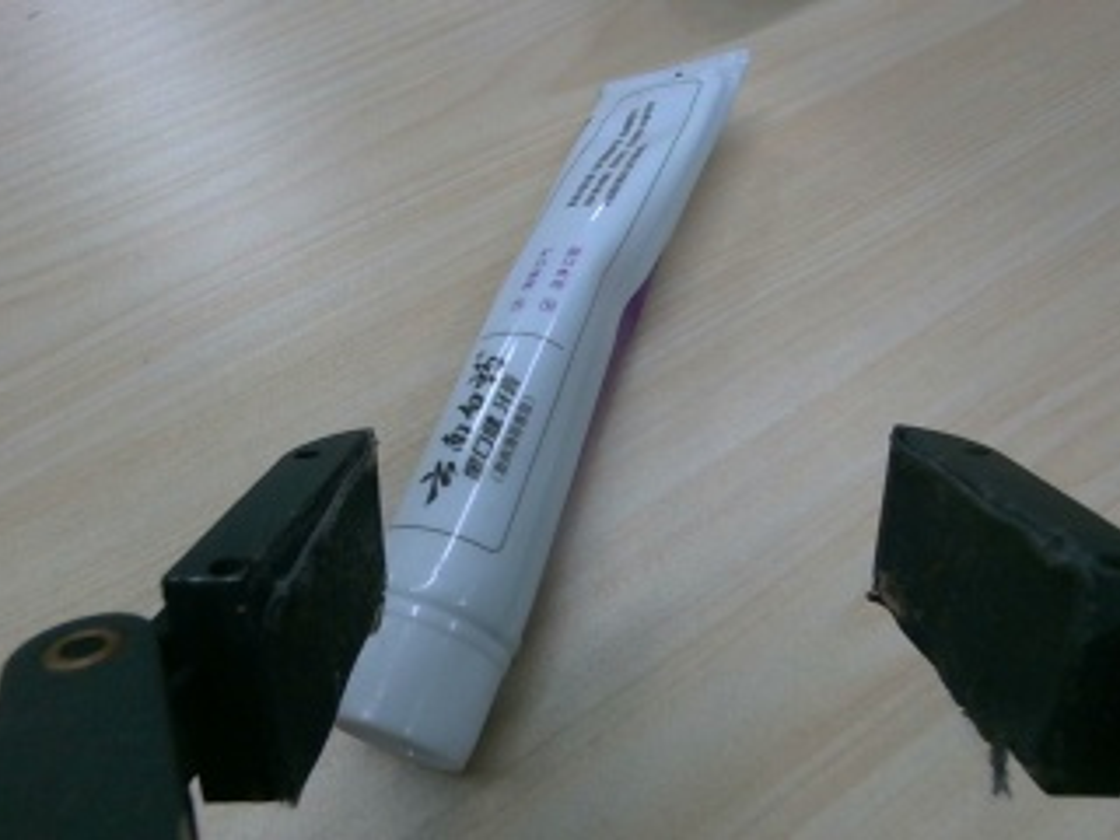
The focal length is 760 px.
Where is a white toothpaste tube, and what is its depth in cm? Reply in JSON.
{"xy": [474, 526], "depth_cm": 13.0}
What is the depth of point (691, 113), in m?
0.195
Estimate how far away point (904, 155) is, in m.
0.218
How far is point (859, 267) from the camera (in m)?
0.196
